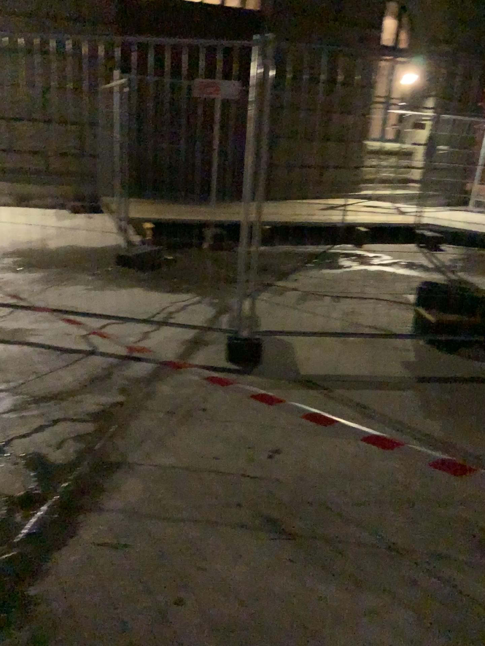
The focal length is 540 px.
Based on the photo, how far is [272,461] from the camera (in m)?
2.44

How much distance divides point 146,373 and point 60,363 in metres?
0.54

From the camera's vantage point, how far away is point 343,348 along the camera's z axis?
3758 mm

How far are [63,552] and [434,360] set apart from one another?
2690 millimetres

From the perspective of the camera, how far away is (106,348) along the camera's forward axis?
3.59m

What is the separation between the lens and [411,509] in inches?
85.2

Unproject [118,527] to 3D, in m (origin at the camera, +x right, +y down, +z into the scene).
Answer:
(-0.45, 0.77, 1.97)

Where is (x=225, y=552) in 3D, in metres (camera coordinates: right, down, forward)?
(-0.06, 0.82, 1.87)

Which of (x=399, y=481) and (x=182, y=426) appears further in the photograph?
(x=182, y=426)

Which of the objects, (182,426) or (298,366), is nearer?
(182,426)

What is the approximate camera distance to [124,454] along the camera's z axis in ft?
7.96

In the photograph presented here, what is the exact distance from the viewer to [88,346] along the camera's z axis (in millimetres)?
3592

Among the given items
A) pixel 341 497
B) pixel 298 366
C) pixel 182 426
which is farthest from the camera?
pixel 298 366

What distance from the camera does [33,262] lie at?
12.4ft

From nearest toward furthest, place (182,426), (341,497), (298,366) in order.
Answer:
(341,497) → (182,426) → (298,366)

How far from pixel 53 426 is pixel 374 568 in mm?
1597

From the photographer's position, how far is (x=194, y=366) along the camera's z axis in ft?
11.1

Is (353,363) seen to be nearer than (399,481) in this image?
No

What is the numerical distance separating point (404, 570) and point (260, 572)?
502mm

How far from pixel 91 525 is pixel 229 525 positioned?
510 mm

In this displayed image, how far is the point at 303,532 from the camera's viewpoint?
1998 mm

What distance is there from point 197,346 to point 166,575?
205 cm

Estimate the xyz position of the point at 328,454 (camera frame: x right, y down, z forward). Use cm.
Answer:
(41, 65, 252)
